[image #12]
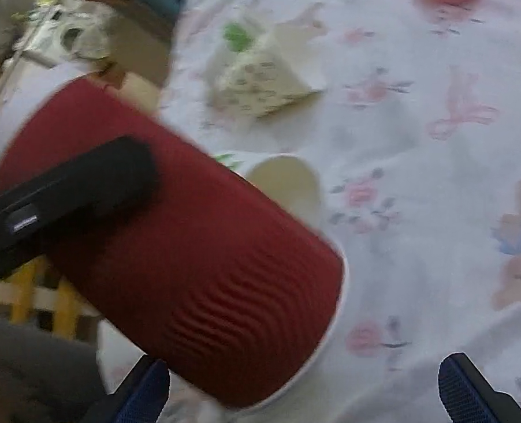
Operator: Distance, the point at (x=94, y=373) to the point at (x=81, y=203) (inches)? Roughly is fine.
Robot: Looks like 13 inches.
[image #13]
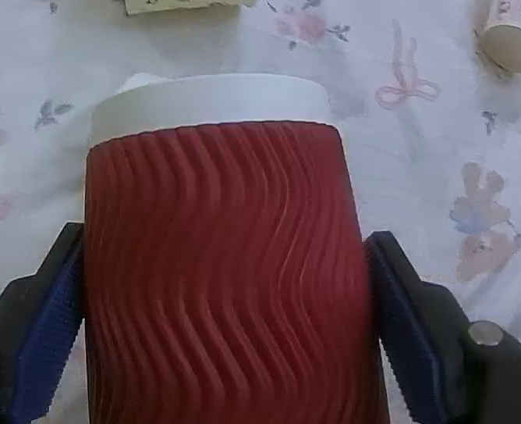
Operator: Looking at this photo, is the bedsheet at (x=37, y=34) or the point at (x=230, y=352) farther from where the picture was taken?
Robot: The bedsheet at (x=37, y=34), by depth.
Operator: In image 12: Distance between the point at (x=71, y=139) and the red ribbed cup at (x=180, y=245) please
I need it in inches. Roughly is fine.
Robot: It comes to 2 inches.
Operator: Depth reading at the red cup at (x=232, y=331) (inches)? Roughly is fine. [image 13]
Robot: Depth: 3 inches.
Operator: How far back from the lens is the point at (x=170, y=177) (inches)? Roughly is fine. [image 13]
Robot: About 4 inches from the camera.
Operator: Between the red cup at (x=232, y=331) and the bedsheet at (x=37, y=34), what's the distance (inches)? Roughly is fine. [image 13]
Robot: Estimated: 9 inches.
